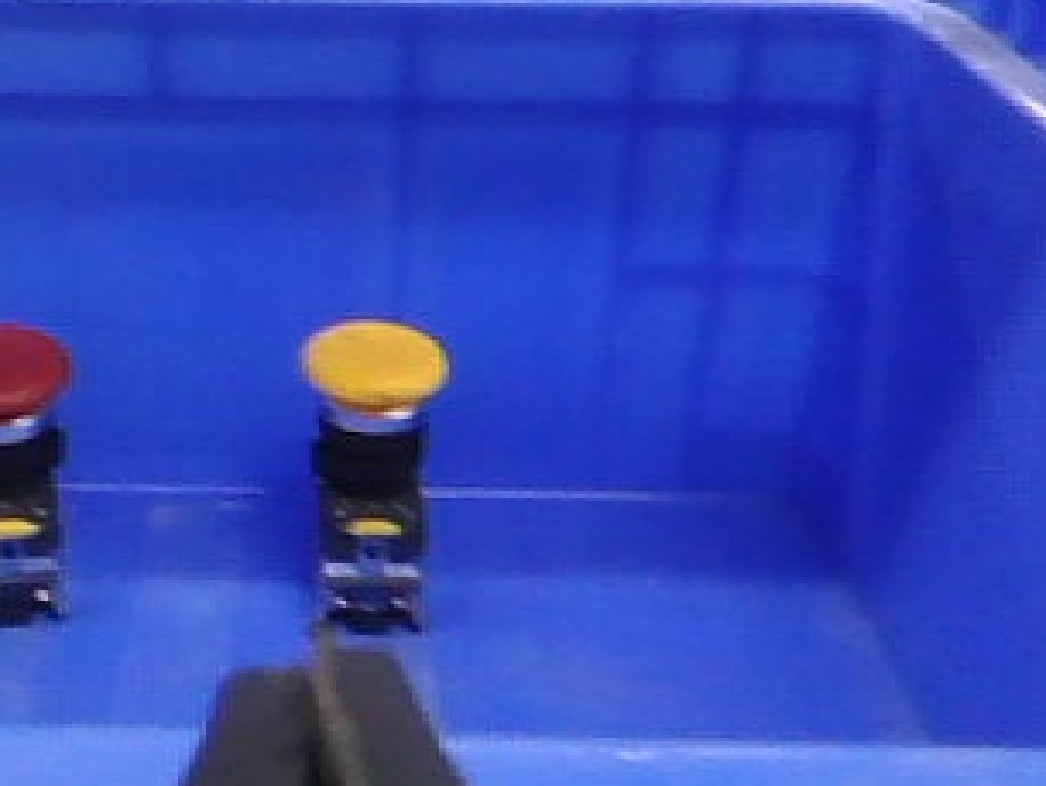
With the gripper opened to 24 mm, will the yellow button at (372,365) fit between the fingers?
No
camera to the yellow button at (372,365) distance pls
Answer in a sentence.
It's 427 mm away.
